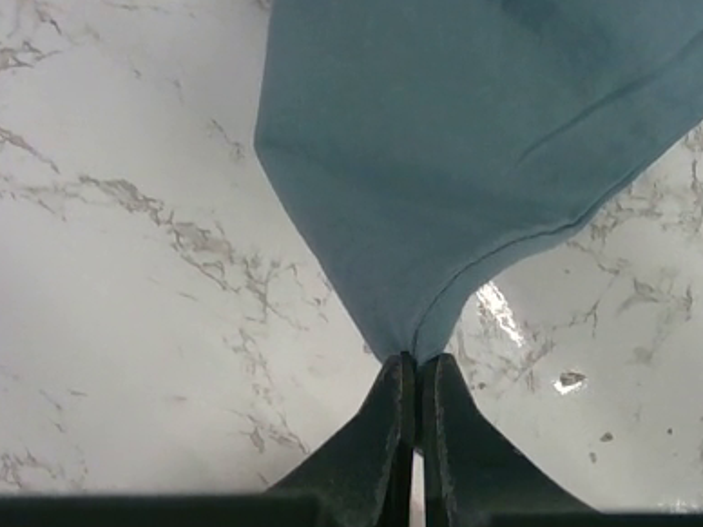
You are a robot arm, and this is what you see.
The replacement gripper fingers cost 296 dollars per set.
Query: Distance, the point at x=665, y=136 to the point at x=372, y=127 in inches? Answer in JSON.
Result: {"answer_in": 4.2}
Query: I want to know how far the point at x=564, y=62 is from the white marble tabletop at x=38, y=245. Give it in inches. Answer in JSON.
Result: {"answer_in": 8.8}
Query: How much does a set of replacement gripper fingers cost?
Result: A set of replacement gripper fingers costs 296 dollars.
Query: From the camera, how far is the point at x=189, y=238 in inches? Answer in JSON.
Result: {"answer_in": 11.8}
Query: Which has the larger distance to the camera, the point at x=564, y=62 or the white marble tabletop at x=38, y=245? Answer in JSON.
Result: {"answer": "white marble tabletop"}
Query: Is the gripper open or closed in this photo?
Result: The gripper is closed, with its two fingers nearly together.
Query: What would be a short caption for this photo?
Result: Gripper pinching fabric over marble
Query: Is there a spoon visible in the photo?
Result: No, there is no spoon in view.
